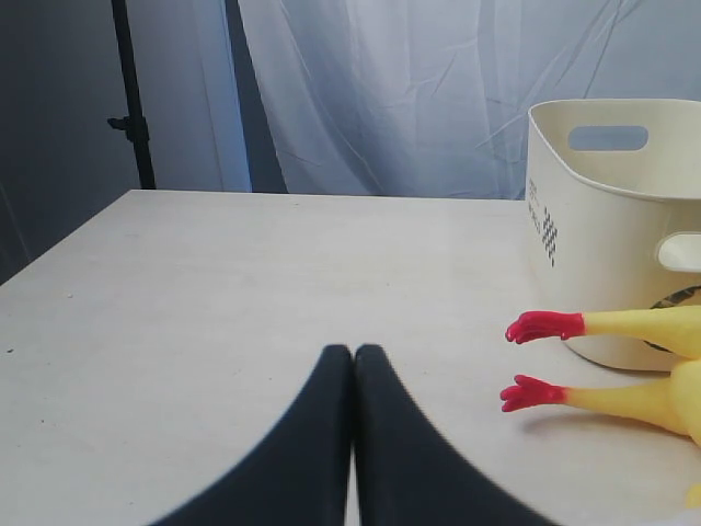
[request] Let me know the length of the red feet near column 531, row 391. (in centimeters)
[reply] 4 cm
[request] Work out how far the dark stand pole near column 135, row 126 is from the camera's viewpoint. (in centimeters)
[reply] 81 cm
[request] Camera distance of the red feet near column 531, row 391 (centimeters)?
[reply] 34 cm
